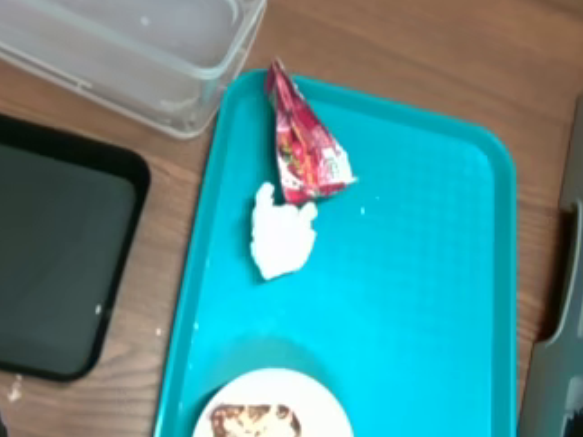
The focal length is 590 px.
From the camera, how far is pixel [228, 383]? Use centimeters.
46.7 cm.
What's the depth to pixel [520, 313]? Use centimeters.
56.4 cm.
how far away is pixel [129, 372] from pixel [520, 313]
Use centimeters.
36.5 cm.
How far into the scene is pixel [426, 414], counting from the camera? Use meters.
0.504 m.
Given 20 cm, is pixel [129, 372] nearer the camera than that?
No.
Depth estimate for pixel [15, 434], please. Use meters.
0.416 m.
